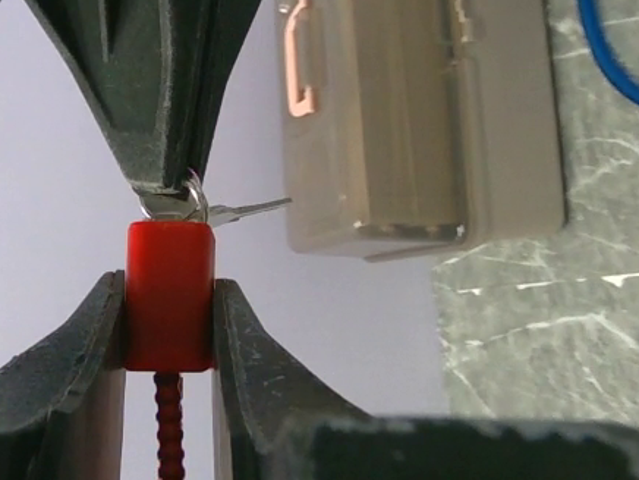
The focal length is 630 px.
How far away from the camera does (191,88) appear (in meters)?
0.138

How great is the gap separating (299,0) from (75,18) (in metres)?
0.536

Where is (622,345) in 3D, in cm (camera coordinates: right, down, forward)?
(24.7, 8.7, 57.9)

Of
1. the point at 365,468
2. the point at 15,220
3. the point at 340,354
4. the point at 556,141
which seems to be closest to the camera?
the point at 365,468

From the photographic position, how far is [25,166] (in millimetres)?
676

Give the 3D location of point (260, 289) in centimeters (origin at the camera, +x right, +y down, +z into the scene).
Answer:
(-7.4, 6.0, 77.1)

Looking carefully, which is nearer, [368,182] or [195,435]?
[368,182]

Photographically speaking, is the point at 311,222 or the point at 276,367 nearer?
the point at 276,367

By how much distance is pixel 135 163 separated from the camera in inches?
5.51

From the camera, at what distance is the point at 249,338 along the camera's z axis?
0.102m

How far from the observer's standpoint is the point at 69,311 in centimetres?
67.9

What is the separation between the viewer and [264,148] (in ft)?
2.591

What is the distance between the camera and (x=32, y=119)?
2.241 ft

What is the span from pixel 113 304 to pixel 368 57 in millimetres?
501

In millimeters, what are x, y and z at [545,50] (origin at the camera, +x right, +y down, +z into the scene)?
(208, -178, 630)

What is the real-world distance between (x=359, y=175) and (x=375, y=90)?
78mm

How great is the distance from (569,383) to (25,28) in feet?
2.245

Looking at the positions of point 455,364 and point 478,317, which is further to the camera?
point 455,364

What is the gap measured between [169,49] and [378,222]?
44.2 centimetres

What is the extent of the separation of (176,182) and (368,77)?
1.514 ft

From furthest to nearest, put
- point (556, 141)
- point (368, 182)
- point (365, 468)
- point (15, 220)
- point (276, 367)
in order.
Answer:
point (15, 220), point (556, 141), point (368, 182), point (276, 367), point (365, 468)

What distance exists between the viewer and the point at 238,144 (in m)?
0.779

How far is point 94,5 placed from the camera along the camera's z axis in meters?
0.148
